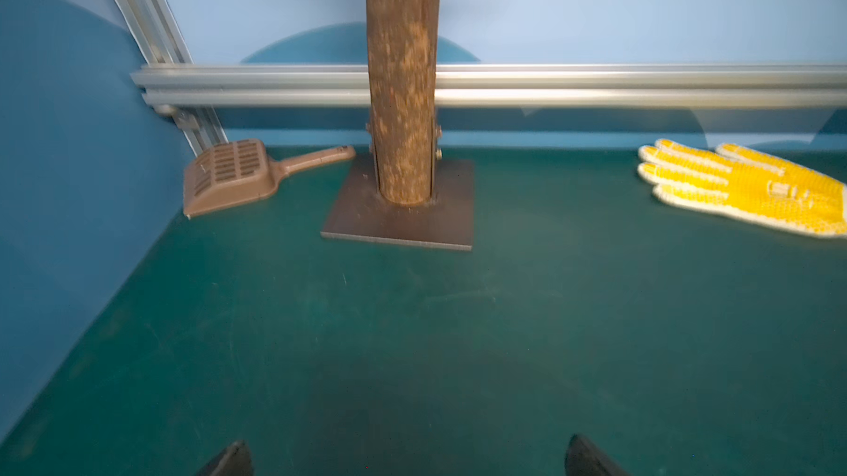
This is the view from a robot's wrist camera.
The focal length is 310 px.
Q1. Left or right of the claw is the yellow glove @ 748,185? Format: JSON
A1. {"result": "right"}

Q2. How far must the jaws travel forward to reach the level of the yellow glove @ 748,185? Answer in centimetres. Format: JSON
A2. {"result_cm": 24.6}

